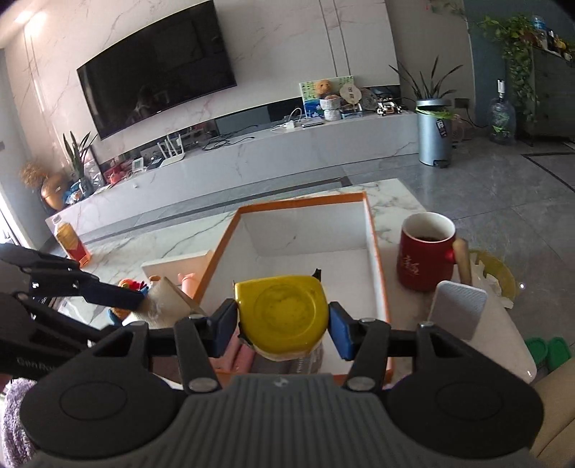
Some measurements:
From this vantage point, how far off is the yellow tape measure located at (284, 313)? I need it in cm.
The distance between the lens and the yellow tape measure located at (284, 313) is 12.3 centimeters.
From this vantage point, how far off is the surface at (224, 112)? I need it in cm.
The distance between the lens and the surface at (224, 112) is 176.8 centimeters.
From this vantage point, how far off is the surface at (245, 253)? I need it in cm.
The distance between the lens and the surface at (245, 253) is 47.1 centimeters.
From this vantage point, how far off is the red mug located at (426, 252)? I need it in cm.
The distance between the lens and the red mug located at (426, 252) is 31.8 centimeters.
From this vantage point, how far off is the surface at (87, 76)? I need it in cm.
The distance between the lens and the surface at (87, 76) is 135.6 centimeters.
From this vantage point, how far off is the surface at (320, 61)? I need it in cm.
The distance between the lens and the surface at (320, 61) is 155.6 centimeters.
